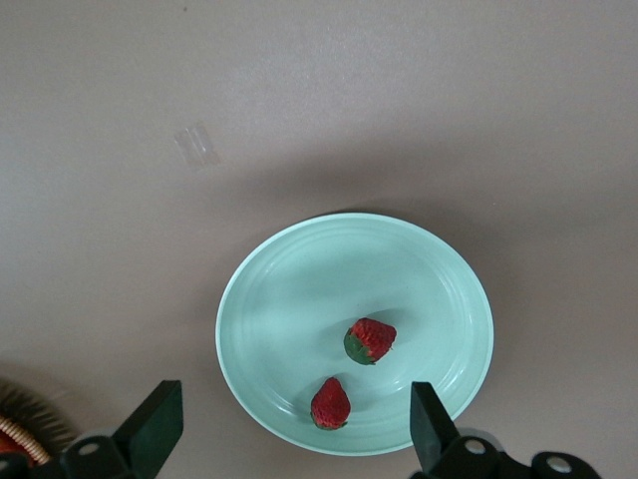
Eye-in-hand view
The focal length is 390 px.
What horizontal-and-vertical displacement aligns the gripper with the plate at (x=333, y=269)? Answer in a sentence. Pointing the fingers straight at the plate calls for a shift of 1.8 cm right and 3.3 cm up.
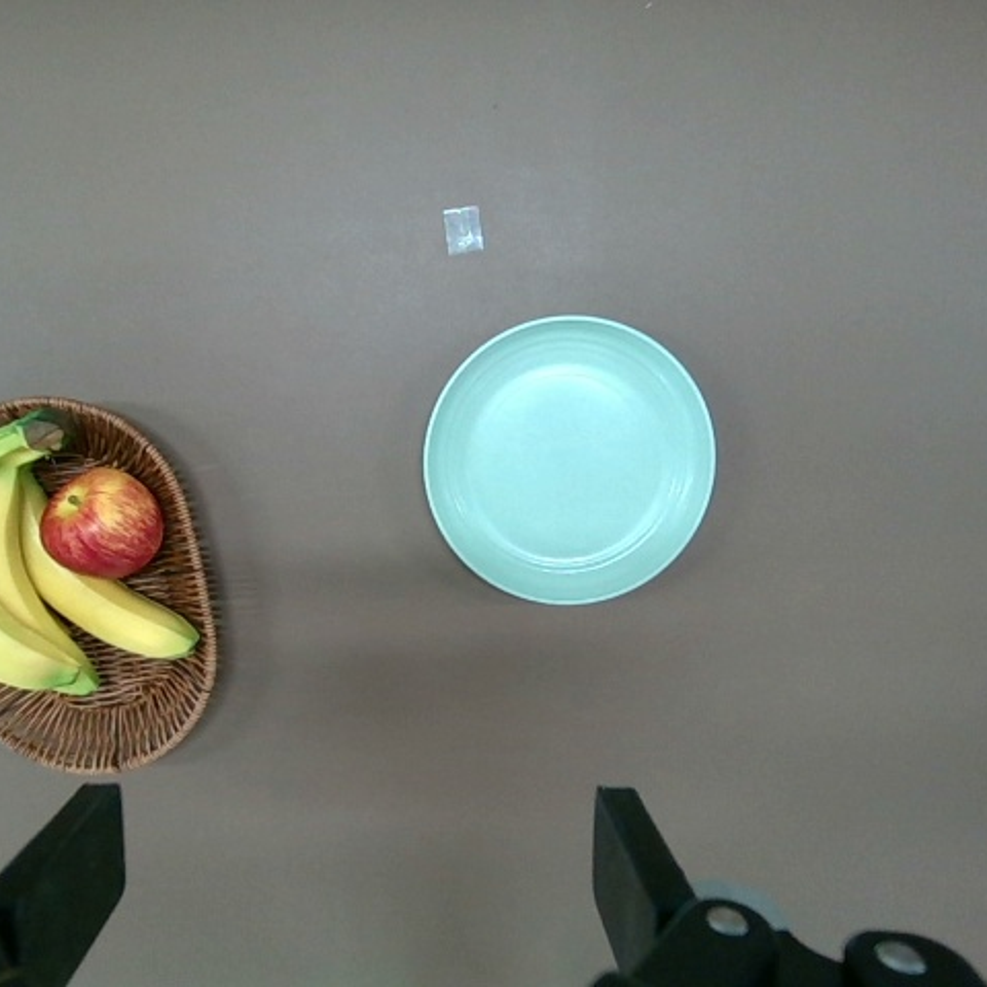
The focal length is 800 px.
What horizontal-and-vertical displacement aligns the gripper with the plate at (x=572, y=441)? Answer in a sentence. Pointing the fingers straight at the plate at (x=572, y=441) calls for a shift of 12.2 cm right and 7.0 cm up.
